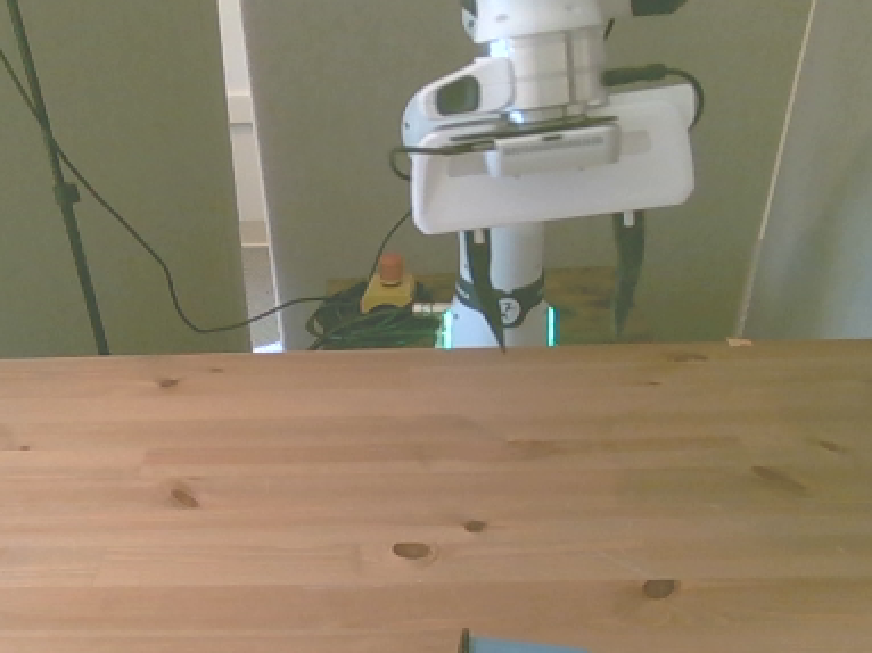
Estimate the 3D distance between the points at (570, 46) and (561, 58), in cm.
0.9
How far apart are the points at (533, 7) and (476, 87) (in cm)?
6.0
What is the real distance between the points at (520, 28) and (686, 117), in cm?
13.2
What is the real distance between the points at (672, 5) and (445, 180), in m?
0.21
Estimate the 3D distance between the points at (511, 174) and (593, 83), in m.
0.08
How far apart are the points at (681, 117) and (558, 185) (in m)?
0.09
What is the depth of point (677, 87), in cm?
62.2
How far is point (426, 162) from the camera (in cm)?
63.9
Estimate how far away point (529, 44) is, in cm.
58.5
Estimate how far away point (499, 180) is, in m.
0.64
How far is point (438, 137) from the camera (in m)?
0.63
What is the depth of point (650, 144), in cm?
62.7
